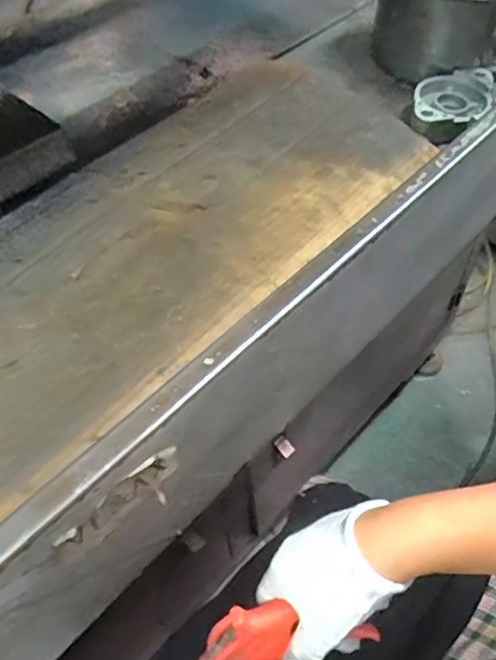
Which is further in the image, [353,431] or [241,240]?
[353,431]

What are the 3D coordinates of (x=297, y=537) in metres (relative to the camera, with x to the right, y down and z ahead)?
(0.034, 0.140, 0.399)

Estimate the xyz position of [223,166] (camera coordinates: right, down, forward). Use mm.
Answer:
(-17, -120, 452)

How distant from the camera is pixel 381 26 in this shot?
21.27 inches

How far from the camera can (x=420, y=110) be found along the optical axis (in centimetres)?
49.0

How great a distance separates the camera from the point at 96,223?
416mm

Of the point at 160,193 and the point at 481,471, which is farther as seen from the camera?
the point at 481,471

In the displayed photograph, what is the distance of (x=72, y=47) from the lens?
612mm

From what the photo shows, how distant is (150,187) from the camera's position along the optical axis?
0.439 m

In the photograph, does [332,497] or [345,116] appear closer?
[345,116]

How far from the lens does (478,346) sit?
1370 mm

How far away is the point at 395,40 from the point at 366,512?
406mm

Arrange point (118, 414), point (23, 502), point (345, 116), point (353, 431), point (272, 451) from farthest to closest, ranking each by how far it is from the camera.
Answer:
point (353, 431), point (272, 451), point (345, 116), point (118, 414), point (23, 502)

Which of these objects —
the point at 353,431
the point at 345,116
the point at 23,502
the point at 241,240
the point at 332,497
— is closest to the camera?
the point at 23,502

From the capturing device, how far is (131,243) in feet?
1.340

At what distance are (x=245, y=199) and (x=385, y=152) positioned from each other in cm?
12.0

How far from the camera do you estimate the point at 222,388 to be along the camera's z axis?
34.5 cm

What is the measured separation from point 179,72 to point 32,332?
325 millimetres

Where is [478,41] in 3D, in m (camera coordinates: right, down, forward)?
(0.196, -0.245, 0.512)

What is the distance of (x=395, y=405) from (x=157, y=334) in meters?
1.033

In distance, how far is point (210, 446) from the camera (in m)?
0.383

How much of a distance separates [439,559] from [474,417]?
1.042m

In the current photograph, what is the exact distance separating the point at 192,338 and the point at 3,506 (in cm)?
13.5
